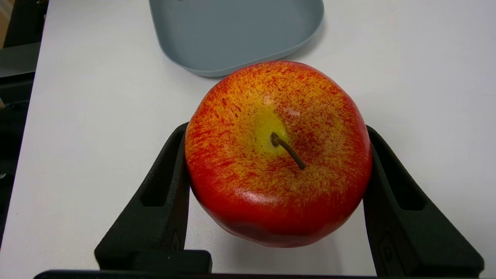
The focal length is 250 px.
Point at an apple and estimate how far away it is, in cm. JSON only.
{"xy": [278, 152], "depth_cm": 9.0}
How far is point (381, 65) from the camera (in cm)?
23.1
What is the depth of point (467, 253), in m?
0.068
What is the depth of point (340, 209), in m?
0.085
